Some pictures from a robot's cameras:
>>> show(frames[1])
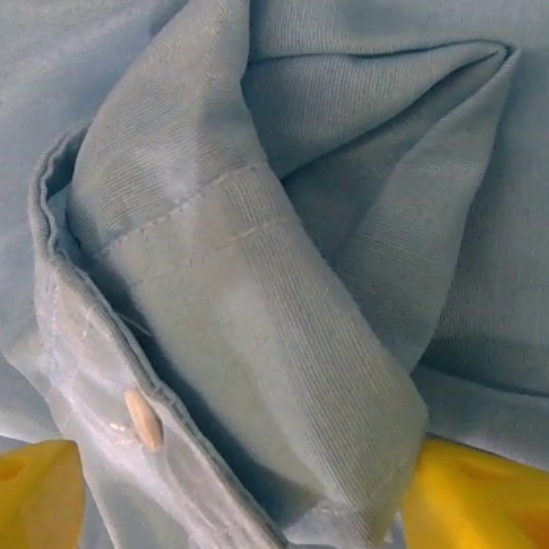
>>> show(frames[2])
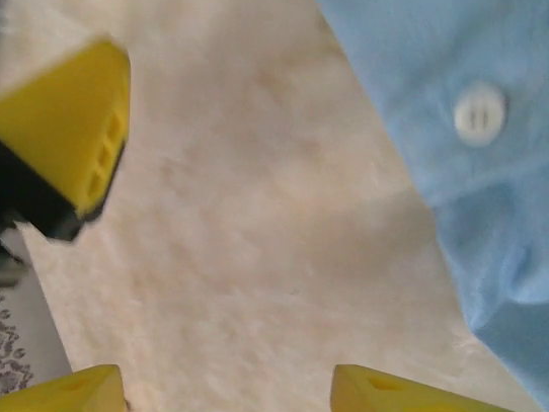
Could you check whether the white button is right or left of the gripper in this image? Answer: right
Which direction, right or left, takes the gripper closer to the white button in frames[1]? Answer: left
